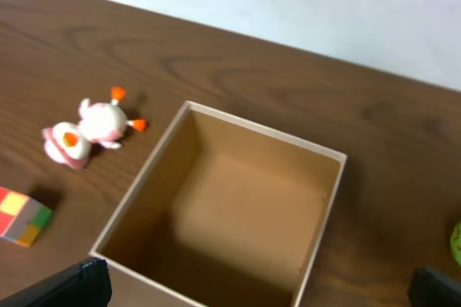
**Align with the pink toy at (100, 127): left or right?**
Left.

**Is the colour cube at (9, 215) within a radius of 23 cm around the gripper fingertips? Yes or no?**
No.

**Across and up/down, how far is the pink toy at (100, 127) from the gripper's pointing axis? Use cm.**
Left: 20.1 cm and down: 4.8 cm.

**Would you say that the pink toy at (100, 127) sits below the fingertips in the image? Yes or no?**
No.

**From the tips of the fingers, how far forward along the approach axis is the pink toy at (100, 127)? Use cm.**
31.8 cm.

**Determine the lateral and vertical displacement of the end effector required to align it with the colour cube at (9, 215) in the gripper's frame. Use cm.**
Left: 27.6 cm and down: 12.1 cm.

